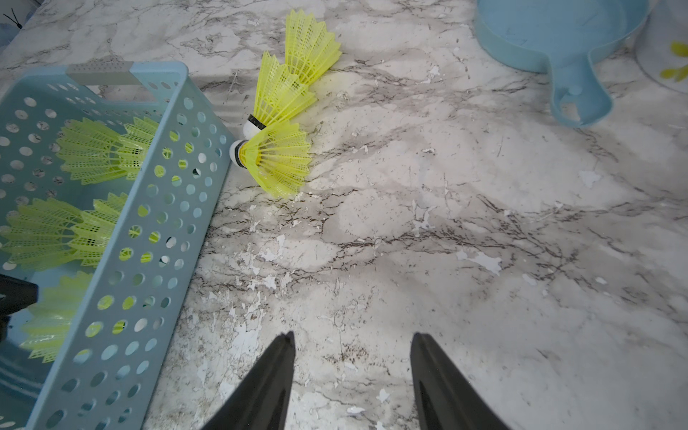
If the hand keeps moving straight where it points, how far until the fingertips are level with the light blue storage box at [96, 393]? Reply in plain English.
26 mm along the approach axis.
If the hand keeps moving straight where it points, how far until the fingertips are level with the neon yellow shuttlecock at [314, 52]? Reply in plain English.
224 mm along the approach axis.
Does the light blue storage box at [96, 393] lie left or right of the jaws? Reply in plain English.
Left, as far as I can tell.
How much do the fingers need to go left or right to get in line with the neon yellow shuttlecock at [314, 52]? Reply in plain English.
Something like 34 mm left.
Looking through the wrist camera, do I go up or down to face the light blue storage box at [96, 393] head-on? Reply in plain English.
That's a move down.
